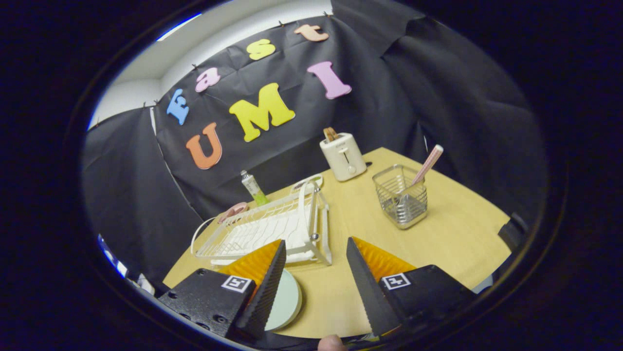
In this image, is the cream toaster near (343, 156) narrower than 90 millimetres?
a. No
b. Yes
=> a
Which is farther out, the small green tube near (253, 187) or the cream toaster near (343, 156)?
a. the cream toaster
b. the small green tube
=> b
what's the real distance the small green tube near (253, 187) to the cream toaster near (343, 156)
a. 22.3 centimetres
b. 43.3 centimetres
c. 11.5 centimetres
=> b
